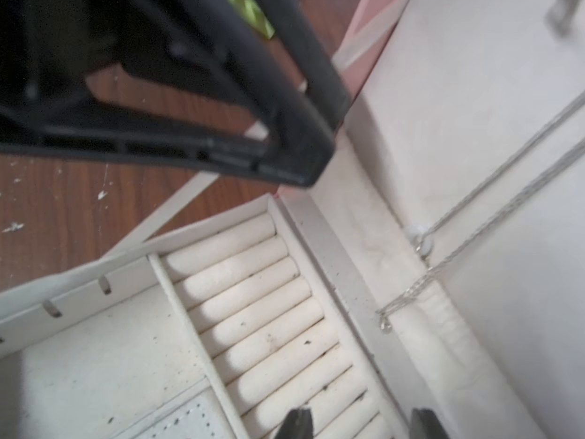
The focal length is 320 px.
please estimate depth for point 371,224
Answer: 16.2 cm
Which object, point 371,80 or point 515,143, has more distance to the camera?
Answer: Point 371,80
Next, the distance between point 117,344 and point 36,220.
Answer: 12.5 cm
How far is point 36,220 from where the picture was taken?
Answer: 25.0 cm
